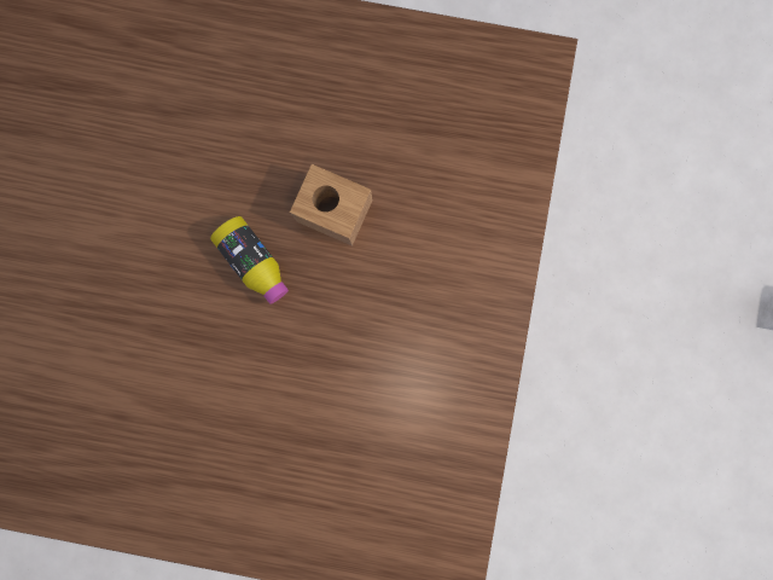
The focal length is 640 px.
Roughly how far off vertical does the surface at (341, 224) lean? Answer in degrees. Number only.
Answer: 90
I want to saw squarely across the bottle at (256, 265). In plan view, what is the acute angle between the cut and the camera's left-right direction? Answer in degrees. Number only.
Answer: 33
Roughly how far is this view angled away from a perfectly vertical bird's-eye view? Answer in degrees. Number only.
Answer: 4
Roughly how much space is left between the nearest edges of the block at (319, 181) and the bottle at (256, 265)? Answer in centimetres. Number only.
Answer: 5.3
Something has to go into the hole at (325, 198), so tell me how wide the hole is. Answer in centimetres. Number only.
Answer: 3.4
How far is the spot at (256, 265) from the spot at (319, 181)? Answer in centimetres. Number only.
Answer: 13.2
